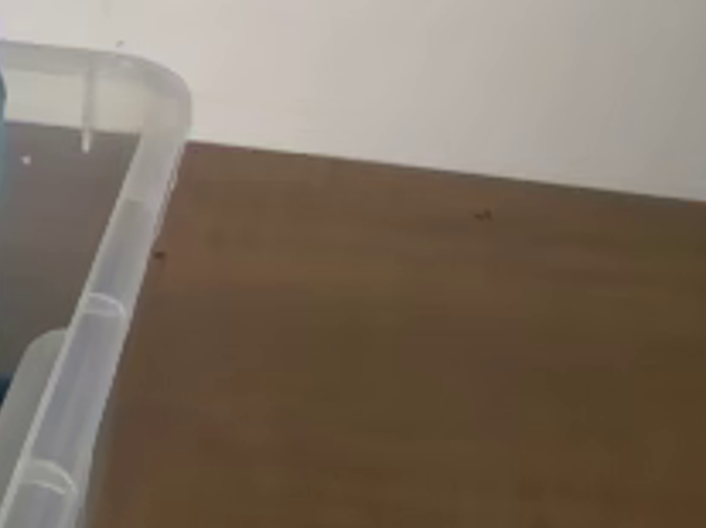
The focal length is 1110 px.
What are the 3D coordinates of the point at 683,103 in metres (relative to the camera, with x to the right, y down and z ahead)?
(0.175, -0.085, 0.634)

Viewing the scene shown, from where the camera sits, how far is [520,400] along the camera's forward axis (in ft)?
1.486

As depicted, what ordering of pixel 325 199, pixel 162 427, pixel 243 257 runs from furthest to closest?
pixel 325 199 > pixel 243 257 > pixel 162 427

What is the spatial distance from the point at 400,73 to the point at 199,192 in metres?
0.132

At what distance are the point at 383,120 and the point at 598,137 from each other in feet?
0.388

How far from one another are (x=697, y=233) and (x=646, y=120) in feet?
0.223

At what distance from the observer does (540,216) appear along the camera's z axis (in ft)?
1.996

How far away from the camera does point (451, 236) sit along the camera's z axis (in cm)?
57.1

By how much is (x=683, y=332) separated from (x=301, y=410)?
19.7 cm

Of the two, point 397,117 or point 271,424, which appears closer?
point 271,424

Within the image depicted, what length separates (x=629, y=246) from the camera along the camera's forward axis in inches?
23.41

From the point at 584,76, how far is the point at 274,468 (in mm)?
327

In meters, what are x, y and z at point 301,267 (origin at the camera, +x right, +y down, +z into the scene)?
(-0.025, 0.002, 0.519)

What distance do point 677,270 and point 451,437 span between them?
20.8cm

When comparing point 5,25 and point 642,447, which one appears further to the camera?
point 5,25

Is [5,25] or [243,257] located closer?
[243,257]

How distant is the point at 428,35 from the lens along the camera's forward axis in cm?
61.0

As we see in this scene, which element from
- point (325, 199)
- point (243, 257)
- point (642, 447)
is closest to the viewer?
point (642, 447)

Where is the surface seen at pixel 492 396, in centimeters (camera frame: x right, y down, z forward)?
(5.4, 5.3, 45.2)

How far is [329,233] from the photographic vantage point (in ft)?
1.821

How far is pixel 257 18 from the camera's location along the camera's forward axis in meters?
0.601

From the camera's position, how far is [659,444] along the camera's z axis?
441 millimetres

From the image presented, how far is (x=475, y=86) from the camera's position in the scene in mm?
624
